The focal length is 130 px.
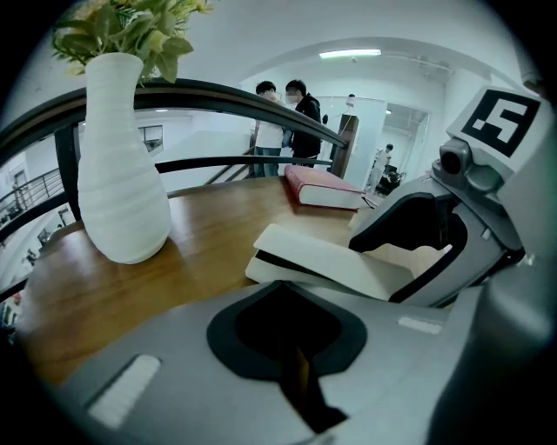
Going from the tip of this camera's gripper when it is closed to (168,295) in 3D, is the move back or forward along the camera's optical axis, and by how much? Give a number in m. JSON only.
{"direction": "back", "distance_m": 0.024}

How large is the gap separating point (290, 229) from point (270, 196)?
0.410ft

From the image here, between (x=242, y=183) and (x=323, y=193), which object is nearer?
(x=323, y=193)

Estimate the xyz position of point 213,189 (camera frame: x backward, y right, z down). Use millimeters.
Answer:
(-292, -159, -70)

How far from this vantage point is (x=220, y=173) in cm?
172.2

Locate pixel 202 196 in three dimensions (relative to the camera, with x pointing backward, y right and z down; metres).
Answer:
(-0.252, -0.164, -0.047)

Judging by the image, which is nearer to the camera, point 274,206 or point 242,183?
point 274,206

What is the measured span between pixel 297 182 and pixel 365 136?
10.288 feet

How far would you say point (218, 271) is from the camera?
0.120m

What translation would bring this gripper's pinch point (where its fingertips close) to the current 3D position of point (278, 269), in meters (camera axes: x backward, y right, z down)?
(-0.016, -0.009, -0.002)

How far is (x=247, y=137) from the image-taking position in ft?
6.242

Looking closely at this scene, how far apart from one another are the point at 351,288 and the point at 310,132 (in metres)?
0.753

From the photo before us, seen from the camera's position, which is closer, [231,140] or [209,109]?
[209,109]

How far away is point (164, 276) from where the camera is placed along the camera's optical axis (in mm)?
98

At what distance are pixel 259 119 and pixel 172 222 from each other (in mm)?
453

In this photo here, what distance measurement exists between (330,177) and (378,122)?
121.80 inches

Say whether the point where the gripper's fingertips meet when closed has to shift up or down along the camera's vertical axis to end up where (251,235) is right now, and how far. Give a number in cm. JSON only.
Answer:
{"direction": "up", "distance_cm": 3.1}

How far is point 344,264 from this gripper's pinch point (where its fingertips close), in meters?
0.054

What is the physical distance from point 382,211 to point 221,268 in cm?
17.6

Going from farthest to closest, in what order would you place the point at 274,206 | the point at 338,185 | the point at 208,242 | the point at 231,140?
the point at 231,140 → the point at 338,185 → the point at 274,206 → the point at 208,242

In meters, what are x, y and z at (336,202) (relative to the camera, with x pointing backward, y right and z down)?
(-0.292, 0.133, -0.038)

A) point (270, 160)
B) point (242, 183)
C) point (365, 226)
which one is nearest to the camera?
point (365, 226)

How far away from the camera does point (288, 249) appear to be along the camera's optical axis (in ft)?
0.419

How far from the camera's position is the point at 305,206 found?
0.283 meters

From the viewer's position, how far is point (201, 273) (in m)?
0.114

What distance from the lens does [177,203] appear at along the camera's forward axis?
21.5 centimetres

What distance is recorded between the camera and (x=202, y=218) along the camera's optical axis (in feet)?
0.622
